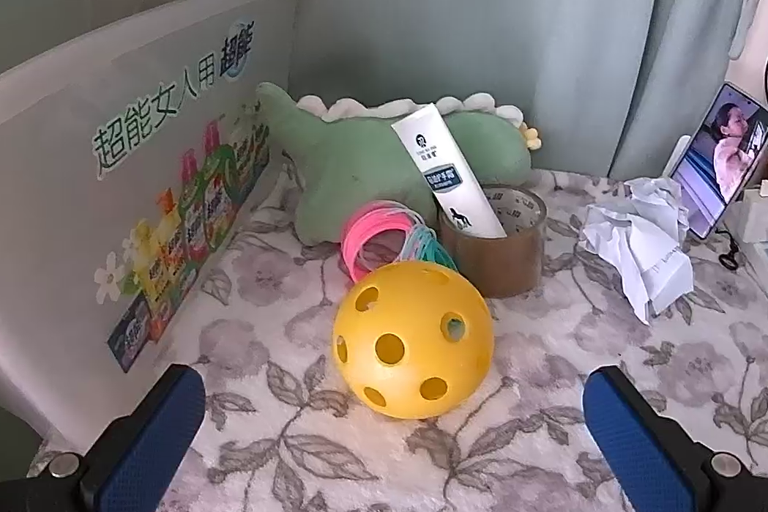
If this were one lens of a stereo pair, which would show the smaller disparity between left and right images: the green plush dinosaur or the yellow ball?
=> The green plush dinosaur
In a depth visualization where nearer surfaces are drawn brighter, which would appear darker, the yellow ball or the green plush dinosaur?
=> The green plush dinosaur
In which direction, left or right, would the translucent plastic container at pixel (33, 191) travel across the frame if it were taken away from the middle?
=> Left
